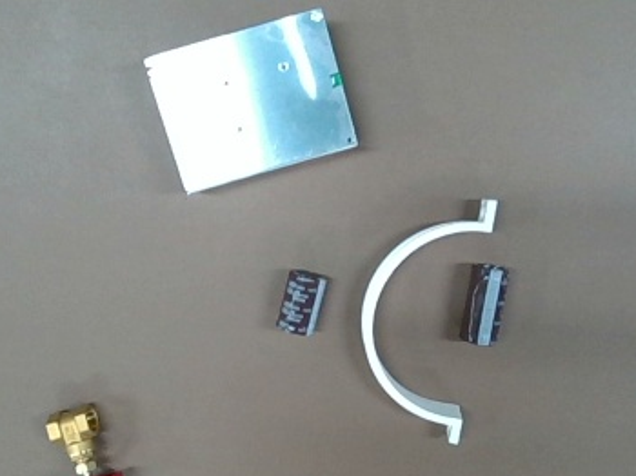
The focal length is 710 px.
> The surface at (353, 44) — depth in cm? Digits only.
54.7
> Say the depth of the surface at (576, 184). [cm] Digits only.
56.1
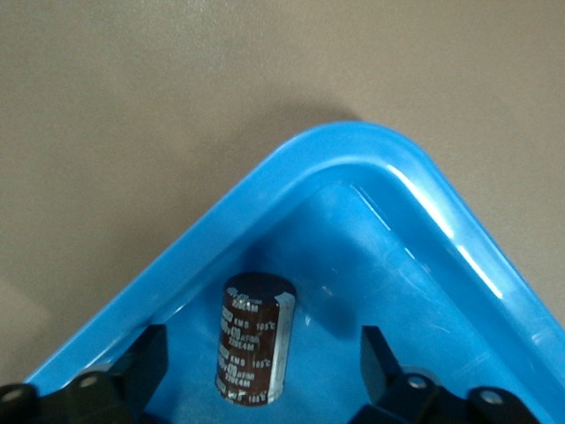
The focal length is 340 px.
> The surface at (152, 170) — depth in cm? Digits only.
14.5
> Say the depth of the surface at (328, 27). [cm] Digits only.
13.1
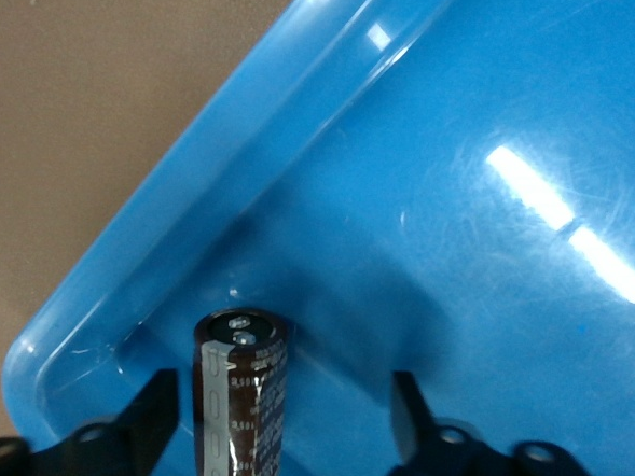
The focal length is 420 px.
> The surface at (234, 100) — depth in cm? Digits only.
10.0
> Say the depth of the surface at (516, 14). [cm] Digits only.
11.3
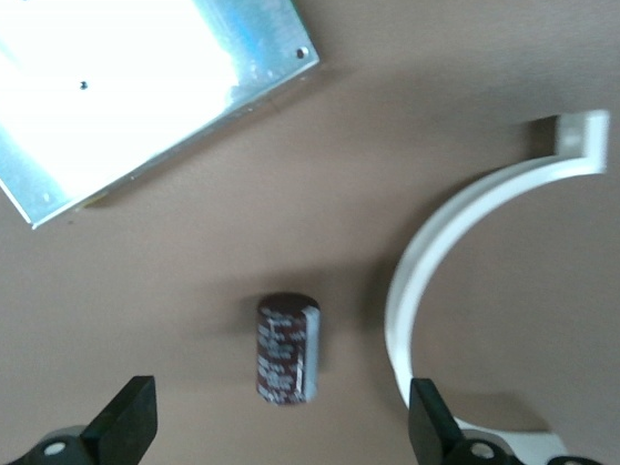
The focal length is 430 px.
> The surface at (95, 192) — depth in cm? Digits only.
16.8
> Say the depth of the surface at (102, 214). [cm] Digits only.
20.8
